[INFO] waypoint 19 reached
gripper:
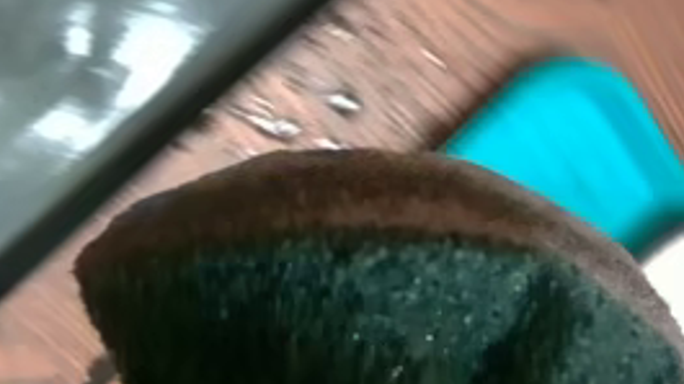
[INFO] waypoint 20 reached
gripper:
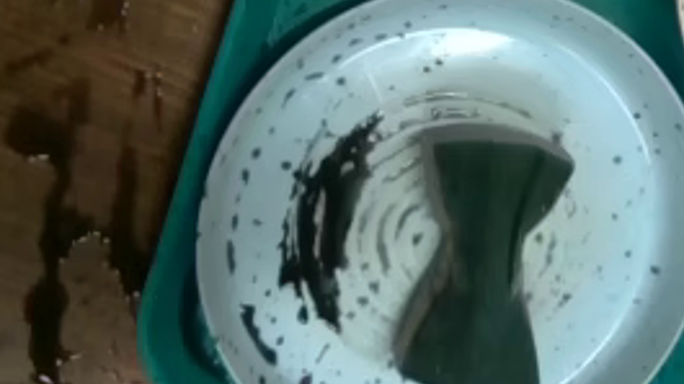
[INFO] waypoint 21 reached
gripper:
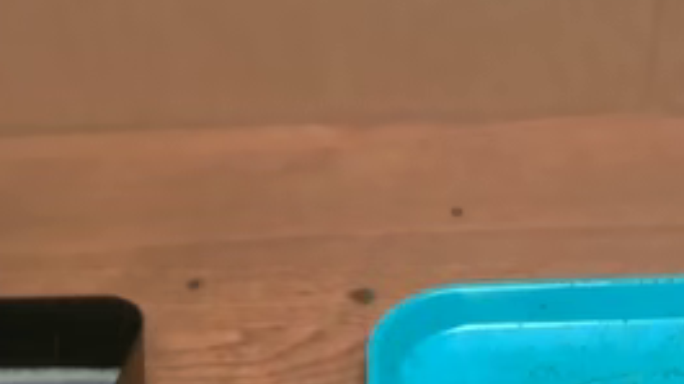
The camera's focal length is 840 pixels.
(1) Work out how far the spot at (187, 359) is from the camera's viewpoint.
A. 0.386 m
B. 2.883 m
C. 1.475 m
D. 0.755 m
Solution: A
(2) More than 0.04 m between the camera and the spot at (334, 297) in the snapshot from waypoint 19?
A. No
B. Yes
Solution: B
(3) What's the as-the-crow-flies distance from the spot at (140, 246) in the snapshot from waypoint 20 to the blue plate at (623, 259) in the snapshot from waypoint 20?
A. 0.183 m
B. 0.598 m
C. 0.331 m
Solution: A
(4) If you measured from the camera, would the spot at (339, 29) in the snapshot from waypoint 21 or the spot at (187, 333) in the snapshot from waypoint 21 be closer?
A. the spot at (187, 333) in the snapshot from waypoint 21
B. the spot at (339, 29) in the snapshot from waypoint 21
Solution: A
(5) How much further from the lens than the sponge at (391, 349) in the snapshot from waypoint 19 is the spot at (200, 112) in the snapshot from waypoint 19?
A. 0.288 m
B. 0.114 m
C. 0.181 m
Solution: A
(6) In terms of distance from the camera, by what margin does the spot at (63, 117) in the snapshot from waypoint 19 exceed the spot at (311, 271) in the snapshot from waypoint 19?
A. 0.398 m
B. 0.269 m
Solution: B
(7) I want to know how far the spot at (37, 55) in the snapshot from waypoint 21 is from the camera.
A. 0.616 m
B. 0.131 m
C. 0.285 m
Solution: A
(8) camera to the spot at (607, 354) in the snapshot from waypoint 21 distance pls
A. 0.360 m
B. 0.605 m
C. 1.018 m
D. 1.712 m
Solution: A
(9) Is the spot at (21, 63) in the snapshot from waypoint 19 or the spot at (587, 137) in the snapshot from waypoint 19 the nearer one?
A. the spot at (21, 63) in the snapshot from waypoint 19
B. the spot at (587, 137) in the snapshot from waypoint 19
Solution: A
